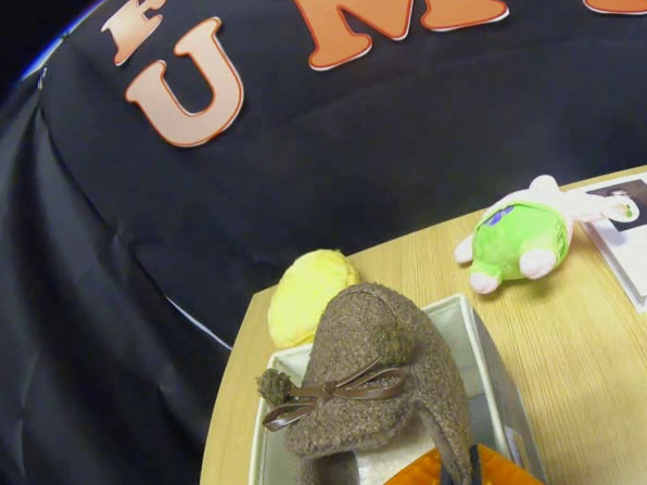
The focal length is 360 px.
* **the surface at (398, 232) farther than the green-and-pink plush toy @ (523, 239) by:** 44 cm
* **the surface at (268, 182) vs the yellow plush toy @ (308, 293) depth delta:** 28 cm
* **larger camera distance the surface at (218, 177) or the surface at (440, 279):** the surface at (218, 177)
